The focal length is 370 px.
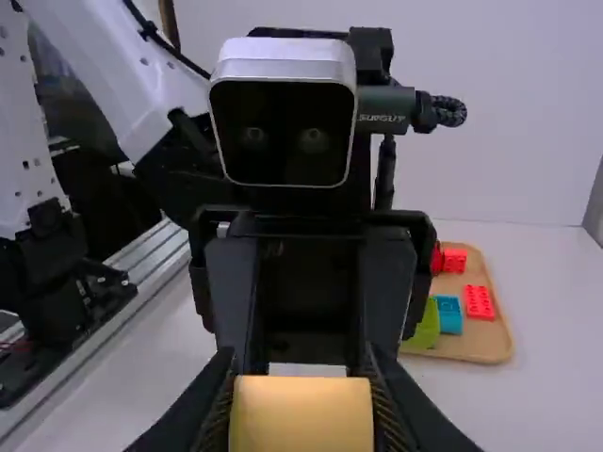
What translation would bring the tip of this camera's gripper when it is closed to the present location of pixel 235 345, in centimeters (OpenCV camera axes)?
(-2.1, -0.1, 1.4)

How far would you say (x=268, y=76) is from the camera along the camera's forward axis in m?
0.100

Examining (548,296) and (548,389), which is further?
(548,296)

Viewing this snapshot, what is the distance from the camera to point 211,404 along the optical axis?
65 mm

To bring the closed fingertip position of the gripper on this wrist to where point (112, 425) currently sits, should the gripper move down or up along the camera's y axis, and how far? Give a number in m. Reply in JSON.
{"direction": "down", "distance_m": 0.164}

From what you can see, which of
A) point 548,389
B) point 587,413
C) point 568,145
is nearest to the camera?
point 587,413

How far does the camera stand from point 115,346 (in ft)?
1.541

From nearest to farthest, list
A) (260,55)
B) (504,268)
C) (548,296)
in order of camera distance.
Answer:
1. (260,55)
2. (548,296)
3. (504,268)

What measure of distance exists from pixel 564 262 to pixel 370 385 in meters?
0.649

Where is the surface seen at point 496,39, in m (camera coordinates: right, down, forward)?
(0.313, -0.311, 0.593)

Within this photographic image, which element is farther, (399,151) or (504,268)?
(399,151)

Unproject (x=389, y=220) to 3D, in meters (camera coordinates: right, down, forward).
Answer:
(0.036, -0.004, 0.153)

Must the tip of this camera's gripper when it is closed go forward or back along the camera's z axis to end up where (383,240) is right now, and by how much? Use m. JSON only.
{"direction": "forward", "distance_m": 0.040}

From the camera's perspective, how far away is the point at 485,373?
403 millimetres

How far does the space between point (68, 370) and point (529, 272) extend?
0.640 meters

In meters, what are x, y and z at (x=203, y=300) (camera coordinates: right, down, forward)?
(-0.045, 0.032, 0.167)

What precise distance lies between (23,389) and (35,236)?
15.7cm

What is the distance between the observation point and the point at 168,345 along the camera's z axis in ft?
1.546

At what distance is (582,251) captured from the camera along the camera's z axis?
0.615 m

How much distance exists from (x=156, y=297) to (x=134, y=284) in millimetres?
45

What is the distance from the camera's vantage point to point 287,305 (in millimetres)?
156

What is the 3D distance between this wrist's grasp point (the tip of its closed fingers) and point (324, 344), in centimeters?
6.8

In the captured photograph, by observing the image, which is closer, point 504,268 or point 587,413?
point 587,413

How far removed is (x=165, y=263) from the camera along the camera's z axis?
589 mm

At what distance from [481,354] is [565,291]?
7.99 inches

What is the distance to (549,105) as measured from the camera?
61.5cm

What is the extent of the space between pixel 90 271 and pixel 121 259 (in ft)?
0.365
